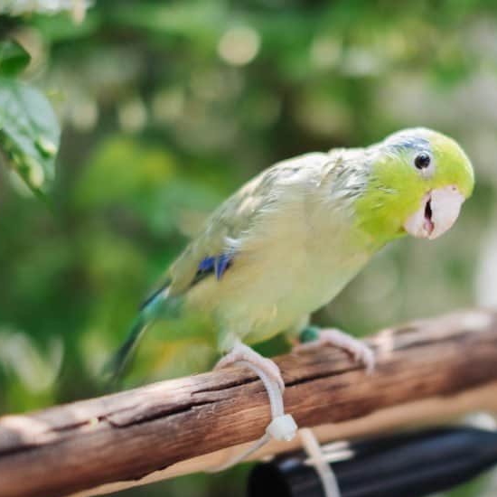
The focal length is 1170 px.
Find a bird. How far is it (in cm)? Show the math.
Position in the image: (303, 245)
Edge pixels: (108, 370), (461, 147)
Apparent size = sqrt((461 - 108)**2 + (370 - 147)**2) = 418 px
Actual size ~ 11.8 cm
Distance from the camera = focal length * actual size / apparent size = 1170 * 11.8 / 418 = 33.0 cm
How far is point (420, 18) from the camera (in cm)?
49.2
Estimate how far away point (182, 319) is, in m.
0.36
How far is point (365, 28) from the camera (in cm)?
48.6
